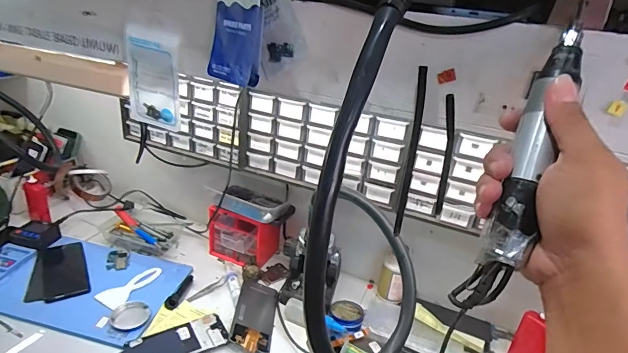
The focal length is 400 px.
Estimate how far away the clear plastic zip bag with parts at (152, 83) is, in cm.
51.8
